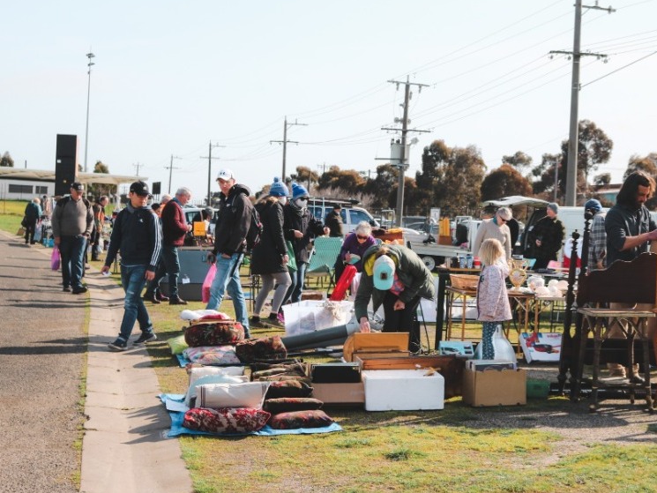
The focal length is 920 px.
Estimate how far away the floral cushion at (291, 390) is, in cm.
737.1
